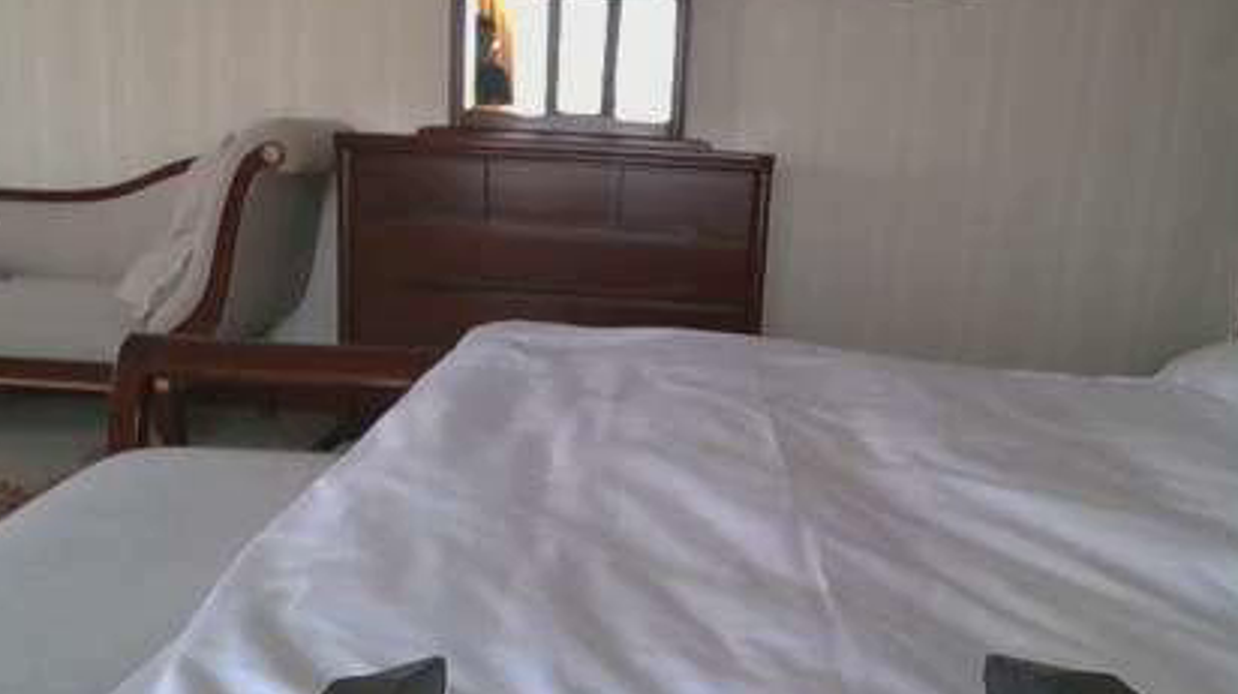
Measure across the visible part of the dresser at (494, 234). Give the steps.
Physical size: about 113.0 cm
Opposite edges: (342, 237), (766, 230)
Size in pixels = sqrt((766 - 342)^2 + (237 - 230)^2) = 424 px
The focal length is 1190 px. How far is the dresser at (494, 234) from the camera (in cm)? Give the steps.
Depth = focal length * physical size / size in pixels = 1190 * 113.0 / 424 = 317.1 cm
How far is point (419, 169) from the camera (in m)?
3.127
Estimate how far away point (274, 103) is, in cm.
353.2
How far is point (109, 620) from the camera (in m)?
1.113
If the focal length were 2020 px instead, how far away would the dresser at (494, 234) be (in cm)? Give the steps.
Depth = focal length * physical size / size in pixels = 2020 * 113.0 / 424 = 538.3 cm
